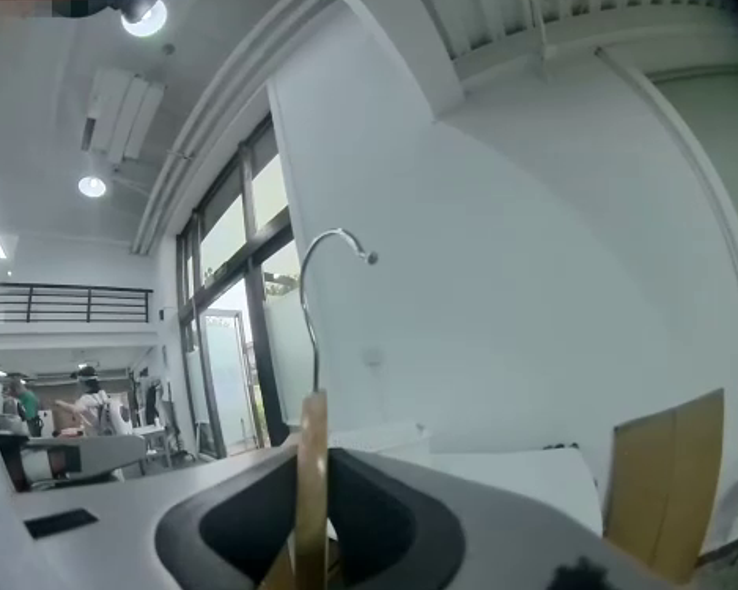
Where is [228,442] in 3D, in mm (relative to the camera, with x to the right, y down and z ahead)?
(-2079, 2253, 2725)

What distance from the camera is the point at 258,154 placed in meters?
2.99

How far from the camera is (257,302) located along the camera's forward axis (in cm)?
233.6

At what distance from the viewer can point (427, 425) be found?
42.70 inches

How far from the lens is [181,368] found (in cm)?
328.7

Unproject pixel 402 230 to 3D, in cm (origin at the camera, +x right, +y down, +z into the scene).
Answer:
(18.5, -35.4, 131.2)

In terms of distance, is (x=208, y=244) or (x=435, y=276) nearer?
(x=435, y=276)

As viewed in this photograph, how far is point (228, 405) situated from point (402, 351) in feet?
10.49

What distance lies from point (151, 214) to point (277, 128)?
3.82 m

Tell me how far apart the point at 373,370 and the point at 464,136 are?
1386 mm

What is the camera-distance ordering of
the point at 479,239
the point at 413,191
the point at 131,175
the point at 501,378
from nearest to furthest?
the point at 501,378 → the point at 479,239 → the point at 413,191 → the point at 131,175

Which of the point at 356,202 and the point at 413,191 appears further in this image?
the point at 356,202

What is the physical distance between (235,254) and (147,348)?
3825 mm

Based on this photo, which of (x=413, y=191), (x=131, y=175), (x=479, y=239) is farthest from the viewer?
(x=131, y=175)

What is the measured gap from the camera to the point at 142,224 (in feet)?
11.72

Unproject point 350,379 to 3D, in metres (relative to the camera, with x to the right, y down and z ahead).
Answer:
(-0.103, 0.508, 1.349)

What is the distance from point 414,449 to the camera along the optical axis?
2.020ft

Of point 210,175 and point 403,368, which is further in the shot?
point 210,175

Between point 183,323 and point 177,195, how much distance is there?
2.51 meters

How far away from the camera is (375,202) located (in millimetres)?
1420

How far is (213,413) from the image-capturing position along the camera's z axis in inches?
106.00

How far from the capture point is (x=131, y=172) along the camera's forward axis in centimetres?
303.2

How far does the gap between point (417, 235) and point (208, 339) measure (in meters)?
3.44
